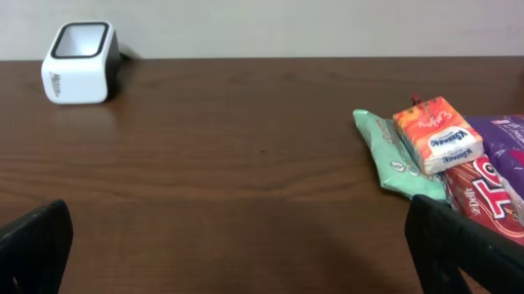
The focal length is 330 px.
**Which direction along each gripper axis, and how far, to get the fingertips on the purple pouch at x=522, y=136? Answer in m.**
0.274 m to the right; 0.084 m down; 0.205 m forward

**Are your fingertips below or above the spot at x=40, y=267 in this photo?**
above

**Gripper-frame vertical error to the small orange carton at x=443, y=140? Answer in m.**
0.084 m down

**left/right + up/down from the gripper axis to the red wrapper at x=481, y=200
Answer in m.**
0.208 m to the right; 0.115 m down

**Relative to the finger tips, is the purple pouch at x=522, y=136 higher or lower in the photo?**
higher

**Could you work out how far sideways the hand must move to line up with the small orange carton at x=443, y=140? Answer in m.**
0.193 m to the right

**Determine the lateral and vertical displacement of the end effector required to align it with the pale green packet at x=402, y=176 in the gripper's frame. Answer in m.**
0.157 m to the right; 0.117 m down

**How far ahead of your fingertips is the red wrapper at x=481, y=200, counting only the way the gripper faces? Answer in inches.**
5.9 in

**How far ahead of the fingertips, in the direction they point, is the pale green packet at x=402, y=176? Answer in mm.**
186 mm

